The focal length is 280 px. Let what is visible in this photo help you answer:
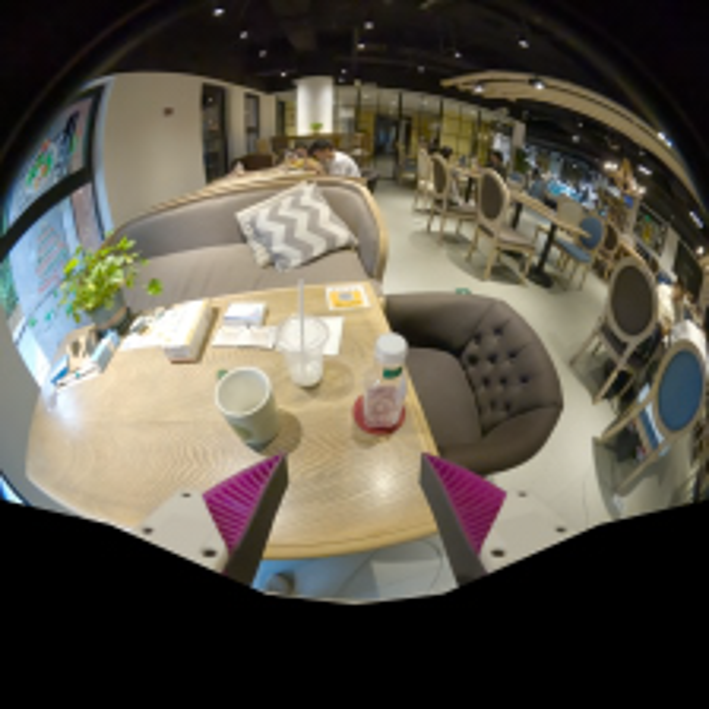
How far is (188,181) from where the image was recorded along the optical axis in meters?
2.226

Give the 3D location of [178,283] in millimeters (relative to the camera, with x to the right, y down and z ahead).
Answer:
(-856, -342, 1115)

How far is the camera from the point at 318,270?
3.882 feet

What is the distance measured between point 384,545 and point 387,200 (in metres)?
4.510

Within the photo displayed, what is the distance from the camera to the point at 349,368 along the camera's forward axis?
52.9 cm

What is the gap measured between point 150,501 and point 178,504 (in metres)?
0.390

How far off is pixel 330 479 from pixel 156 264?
1.563 metres

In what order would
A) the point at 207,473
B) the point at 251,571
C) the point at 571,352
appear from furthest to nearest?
the point at 571,352 > the point at 207,473 > the point at 251,571

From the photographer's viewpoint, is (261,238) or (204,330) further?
(261,238)

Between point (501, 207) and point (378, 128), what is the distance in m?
4.598

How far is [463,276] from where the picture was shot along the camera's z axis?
2.291 metres

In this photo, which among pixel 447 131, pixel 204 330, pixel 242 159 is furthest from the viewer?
pixel 447 131

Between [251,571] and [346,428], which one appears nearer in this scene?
[251,571]

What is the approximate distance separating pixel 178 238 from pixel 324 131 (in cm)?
398.4

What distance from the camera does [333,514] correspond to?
339 millimetres

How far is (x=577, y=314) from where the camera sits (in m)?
2.067

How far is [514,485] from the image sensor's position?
1036 millimetres

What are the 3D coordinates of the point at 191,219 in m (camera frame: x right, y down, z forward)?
(-0.936, -0.766, 1.240)

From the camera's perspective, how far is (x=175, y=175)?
75.55 inches

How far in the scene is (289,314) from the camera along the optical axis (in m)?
0.635

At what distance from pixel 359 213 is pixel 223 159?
12.280ft

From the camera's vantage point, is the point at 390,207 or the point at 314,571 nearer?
the point at 314,571

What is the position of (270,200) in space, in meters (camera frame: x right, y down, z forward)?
(-0.439, -0.794, 1.234)
